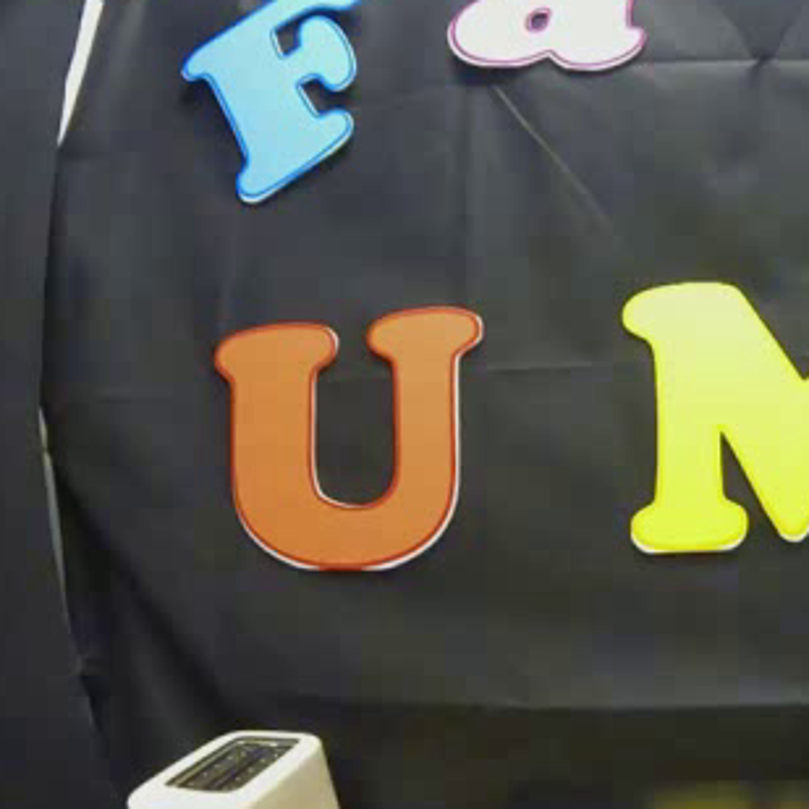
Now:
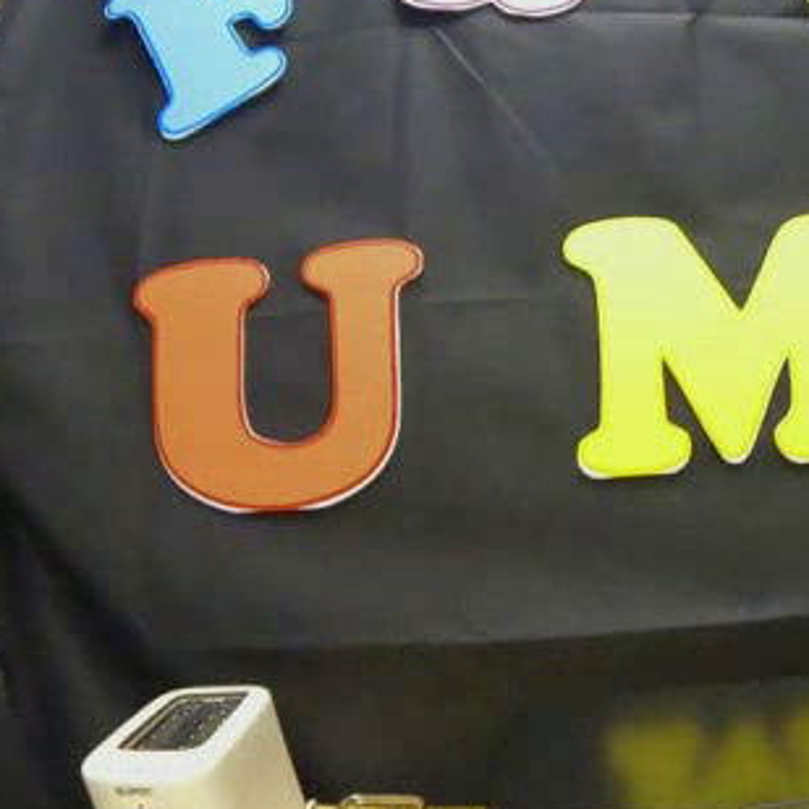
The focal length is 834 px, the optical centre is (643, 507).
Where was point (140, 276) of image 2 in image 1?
[219, 337]
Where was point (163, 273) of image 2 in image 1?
[240, 336]
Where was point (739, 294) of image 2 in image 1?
[804, 363]
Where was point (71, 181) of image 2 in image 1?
[159, 241]
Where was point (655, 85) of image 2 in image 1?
[719, 138]
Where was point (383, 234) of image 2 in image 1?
[444, 300]
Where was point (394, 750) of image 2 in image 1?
[440, 803]
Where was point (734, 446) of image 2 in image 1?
[793, 524]
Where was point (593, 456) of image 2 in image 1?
[646, 531]
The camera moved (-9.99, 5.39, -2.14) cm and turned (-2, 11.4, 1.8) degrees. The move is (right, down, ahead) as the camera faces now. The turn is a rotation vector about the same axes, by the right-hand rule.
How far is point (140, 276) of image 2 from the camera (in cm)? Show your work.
In image 1: (219, 337)
Lens distortion: too large to triangulate
Estimated depth: about 72.5 cm
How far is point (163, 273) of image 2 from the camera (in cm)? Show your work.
In image 1: (240, 336)
Lens distortion: too large to triangulate
Estimated depth: about 72.3 cm
